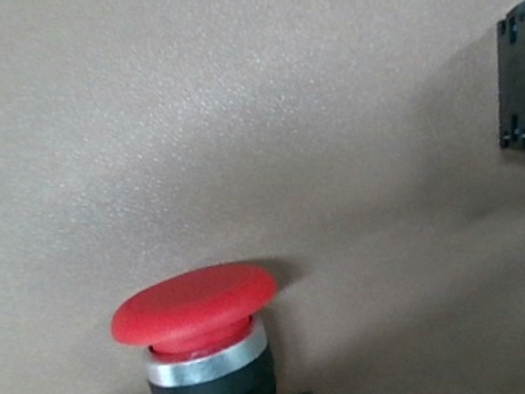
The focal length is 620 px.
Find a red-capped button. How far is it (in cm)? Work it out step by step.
Location: (193, 315)
Edges: (116, 341), (275, 288)
Size in the image = sqrt((275 - 116)^2 + (341 - 288)^2) = 168 px
Physical size: about 3.9 cm
Distance from the camera = focal length * physical size / size in the image = 620 * 3.9 / 168 = 14.4 cm
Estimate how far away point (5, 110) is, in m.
0.16
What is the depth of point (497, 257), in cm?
16.0
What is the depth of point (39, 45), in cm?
15.8
